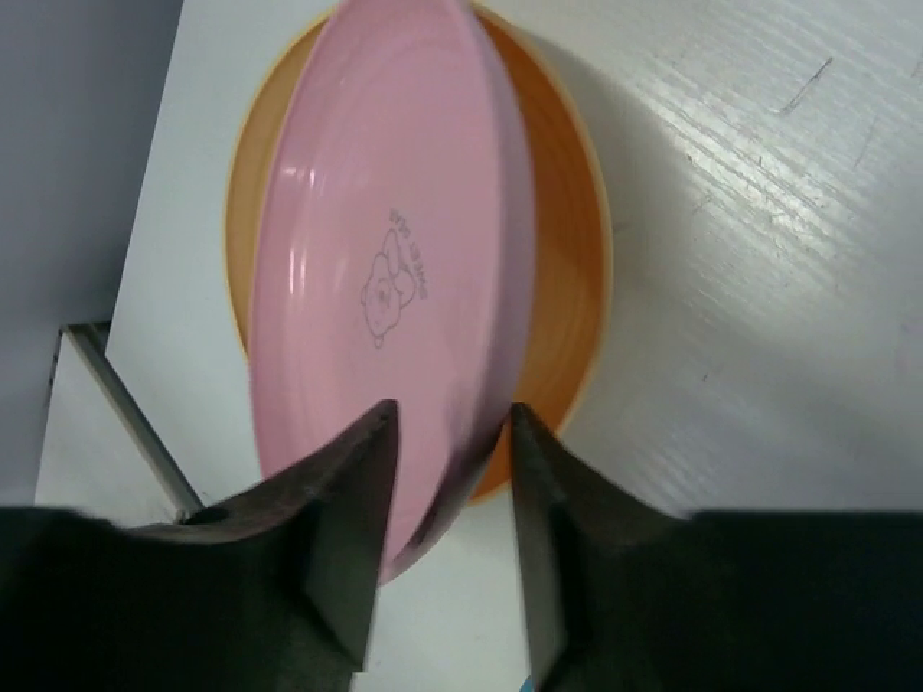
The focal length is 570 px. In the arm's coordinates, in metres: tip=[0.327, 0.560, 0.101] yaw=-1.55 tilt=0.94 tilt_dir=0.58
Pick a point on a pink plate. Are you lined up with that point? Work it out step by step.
Pink plate: at (395, 253)
Going straight down, the gripper lands at: (562, 380)
Offset right in the image ≈ -0.048 m
Offset up in the image ≈ 0.044 m
Image right, in the arm's axes = (cos(yaw), sin(yaw)) = (cos(-1.55), sin(-1.55)) = (0.021, -1.000)
Image up, in the arm's axes = (-sin(yaw), cos(yaw)) = (1.000, 0.021)
Move = offset right * image right + offset up * image up = -0.048 * (0.021, -1.000) + 0.044 * (1.000, 0.021) = (0.043, 0.049) m
Target = tip + move = (0.327, 0.560) + (0.043, 0.049) = (0.370, 0.609) m
Length of the move = sqrt(0.043^2 + 0.049^2) = 0.065 m
Lined up (within 0.02 m)? 0.065 >= 0.02, so no
